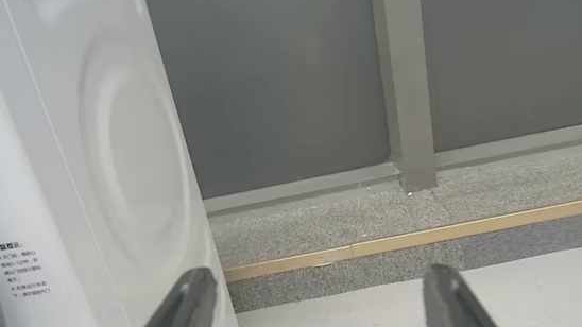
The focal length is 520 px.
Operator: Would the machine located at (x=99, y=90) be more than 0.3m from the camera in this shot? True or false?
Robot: true
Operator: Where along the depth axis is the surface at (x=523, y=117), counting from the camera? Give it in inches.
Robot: 59.4in
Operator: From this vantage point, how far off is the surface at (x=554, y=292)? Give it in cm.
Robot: 103.5cm
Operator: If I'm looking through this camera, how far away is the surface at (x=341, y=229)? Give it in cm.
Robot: 125.7cm
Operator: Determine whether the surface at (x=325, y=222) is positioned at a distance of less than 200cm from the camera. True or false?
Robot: true
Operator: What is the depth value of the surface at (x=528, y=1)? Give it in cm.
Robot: 142.8cm
